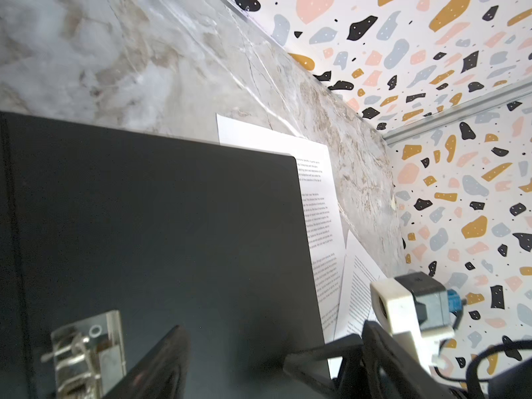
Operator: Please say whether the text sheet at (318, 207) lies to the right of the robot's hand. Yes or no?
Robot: Yes
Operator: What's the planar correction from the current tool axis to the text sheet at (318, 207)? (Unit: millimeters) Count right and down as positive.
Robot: 61, 50
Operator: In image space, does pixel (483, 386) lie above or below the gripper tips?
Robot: Below
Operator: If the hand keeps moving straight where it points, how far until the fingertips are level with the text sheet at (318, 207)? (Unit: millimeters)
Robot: 219
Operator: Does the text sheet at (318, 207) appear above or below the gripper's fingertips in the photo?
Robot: Above
